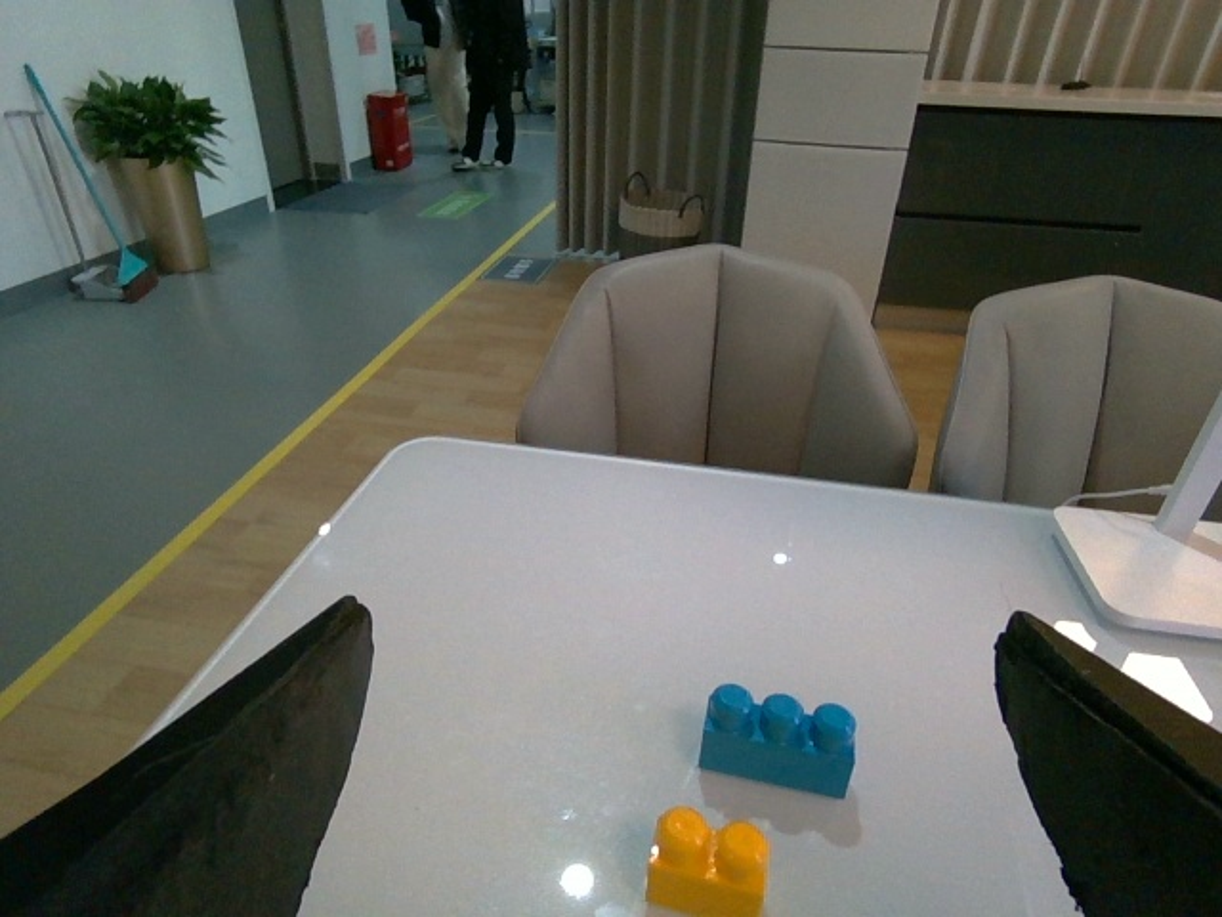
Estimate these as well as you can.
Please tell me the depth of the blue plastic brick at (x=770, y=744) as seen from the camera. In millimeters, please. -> Close to 466 millimeters.
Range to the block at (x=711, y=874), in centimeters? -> Depth: 39.1 centimeters.
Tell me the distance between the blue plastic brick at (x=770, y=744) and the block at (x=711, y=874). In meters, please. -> I get 0.097 meters.
